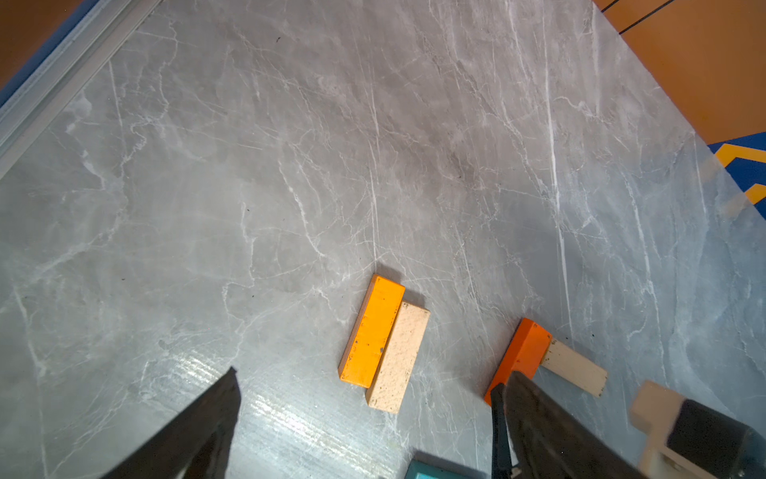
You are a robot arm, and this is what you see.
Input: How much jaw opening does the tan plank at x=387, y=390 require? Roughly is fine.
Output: About 3 cm across.
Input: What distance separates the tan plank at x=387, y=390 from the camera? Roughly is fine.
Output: I'd say 23 cm.
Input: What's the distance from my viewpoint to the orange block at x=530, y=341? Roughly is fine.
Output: The camera is 27 cm from the orange block at x=530, y=341.
